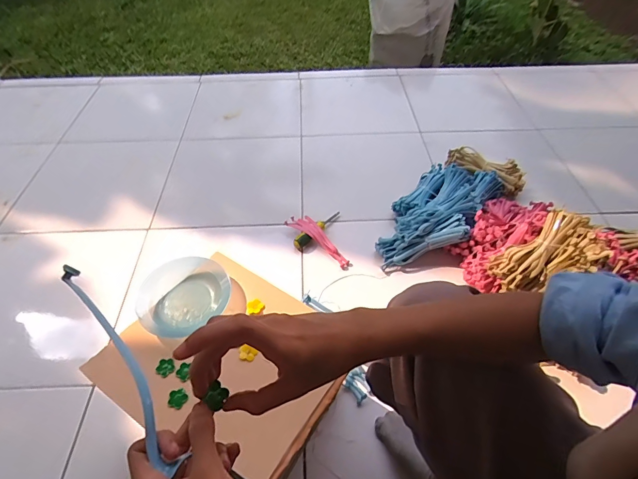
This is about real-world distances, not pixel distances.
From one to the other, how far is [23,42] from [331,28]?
1685mm

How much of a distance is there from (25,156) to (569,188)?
1598mm

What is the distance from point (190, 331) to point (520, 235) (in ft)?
2.105

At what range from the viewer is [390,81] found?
4.579 ft

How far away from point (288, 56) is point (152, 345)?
1921 millimetres

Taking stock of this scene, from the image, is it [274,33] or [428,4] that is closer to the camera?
[428,4]

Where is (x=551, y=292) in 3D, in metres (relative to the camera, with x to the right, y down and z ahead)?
(0.203, 0.046, 0.326)

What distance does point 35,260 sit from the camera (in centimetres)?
89.6

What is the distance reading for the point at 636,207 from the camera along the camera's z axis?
39.41 inches

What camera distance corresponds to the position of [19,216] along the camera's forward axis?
3.145ft

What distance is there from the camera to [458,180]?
92.2 cm

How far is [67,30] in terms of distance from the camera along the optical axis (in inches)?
81.30

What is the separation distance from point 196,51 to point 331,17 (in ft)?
2.884

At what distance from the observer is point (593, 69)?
1.395 m

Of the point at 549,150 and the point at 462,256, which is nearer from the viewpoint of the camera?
the point at 462,256

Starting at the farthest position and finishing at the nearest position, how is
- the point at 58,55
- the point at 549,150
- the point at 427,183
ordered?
1. the point at 58,55
2. the point at 549,150
3. the point at 427,183

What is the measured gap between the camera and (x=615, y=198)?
103.1 cm

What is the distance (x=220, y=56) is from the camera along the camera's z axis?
79.07 inches

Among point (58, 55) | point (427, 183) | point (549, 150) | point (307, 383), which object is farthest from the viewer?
point (58, 55)

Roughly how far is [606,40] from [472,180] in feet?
6.177

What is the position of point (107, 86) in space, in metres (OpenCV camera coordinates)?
(-0.780, -0.565, 1.383)

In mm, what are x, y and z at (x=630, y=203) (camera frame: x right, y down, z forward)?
(857, -99, 1028)

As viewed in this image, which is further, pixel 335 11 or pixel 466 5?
pixel 335 11
